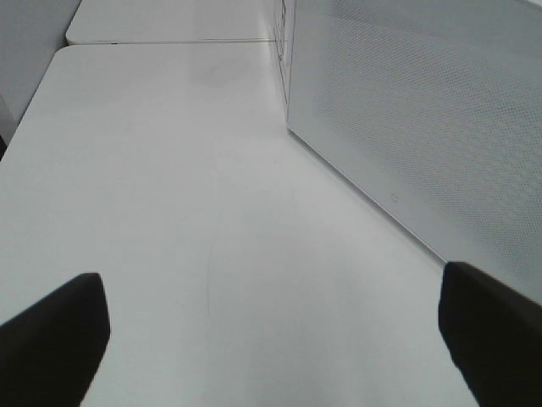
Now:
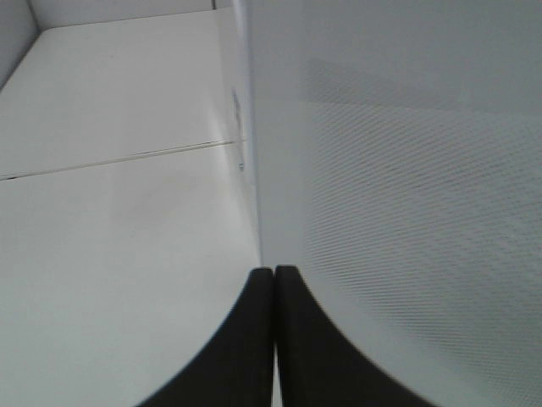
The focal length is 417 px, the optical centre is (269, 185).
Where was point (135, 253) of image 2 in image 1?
[202, 105]
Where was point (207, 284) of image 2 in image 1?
[248, 128]
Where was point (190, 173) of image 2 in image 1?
[242, 59]
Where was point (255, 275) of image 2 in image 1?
on the gripper
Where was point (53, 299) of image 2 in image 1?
[151, 123]
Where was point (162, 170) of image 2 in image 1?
[221, 53]
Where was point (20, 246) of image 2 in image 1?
[125, 89]
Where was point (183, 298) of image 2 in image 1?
[233, 134]
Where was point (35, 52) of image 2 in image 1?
out of view
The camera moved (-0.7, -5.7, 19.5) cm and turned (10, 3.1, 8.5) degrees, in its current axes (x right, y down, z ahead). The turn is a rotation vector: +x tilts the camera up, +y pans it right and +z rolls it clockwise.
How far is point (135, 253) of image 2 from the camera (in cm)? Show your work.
Match in image 1: (202, 105)
Lens distortion: small
Corrected for the turn = (202, 105) rotated by (-10, -3.1, -8.5) degrees = (174, 190)
Parallax in y = 190 - 253 = -63 px
Pixels from centre = 190 - 185 = 5 px
Depth = (focal length × move down - pixels from centre × move ahead) / parallax = (417 × (-5.7) - 5 × 19.5) / (-63) = (-2376.9 - 97.5) / (-63) = -2474.4 / (-63) = 39.3 cm
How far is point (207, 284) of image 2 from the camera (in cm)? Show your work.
Match in image 1: (248, 128)
Lens distortion: small
Corrected for the turn = (248, 128) rotated by (-10, -3.1, -8.5) degrees = (223, 206)
Parallax in y = 206 - 284 = -78 px
Pixels from centre = 206 - 185 = 21 px
Depth = (focal length × move down - pixels from centre × move ahead) / parallax = (417 × (-5.7) - 21 × 19.5) / (-78) = (-2376.9 - 409.5) / (-78) = -2786.4 / (-78) = 35.7 cm
